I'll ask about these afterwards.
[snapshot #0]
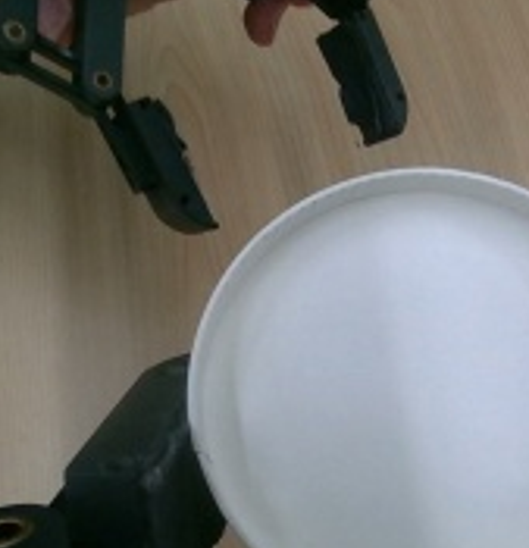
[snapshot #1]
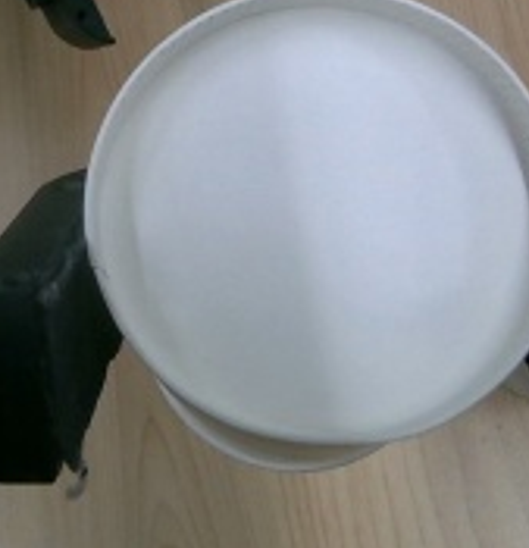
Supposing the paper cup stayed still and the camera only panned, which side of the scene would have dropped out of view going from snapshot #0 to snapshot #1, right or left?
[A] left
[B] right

[A]

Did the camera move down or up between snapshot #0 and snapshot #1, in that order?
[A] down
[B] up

[A]

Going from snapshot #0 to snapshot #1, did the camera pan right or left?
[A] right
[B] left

[A]

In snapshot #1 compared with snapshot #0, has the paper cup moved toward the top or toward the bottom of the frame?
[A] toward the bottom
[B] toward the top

[B]

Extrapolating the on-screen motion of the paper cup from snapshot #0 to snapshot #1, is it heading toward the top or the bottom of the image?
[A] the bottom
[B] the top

[B]

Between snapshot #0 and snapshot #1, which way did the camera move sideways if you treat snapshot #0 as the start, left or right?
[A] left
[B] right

[B]

